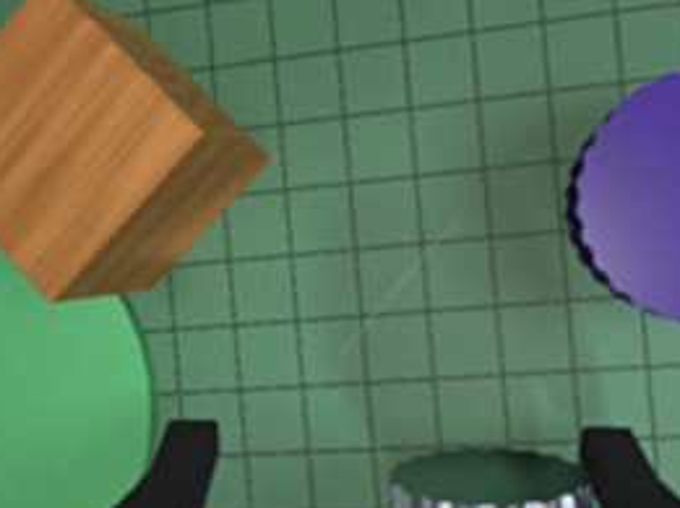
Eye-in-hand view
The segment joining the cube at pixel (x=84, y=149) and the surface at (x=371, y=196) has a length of 62 millimeters.
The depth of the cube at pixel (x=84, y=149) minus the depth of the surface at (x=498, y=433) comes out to -27 millimeters.
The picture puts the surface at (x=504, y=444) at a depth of 164 millimeters.
